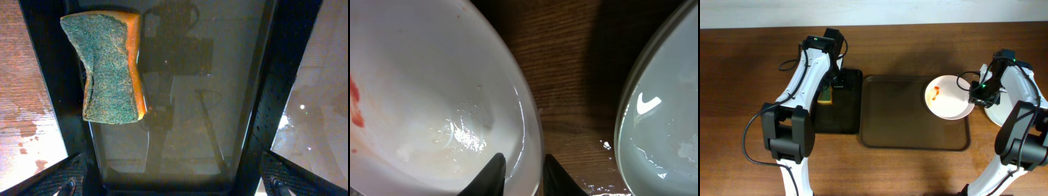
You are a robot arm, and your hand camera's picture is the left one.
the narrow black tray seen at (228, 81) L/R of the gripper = right
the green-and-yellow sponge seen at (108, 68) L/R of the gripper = left
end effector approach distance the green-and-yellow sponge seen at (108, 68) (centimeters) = 5.6
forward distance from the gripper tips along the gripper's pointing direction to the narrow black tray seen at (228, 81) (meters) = 0.094
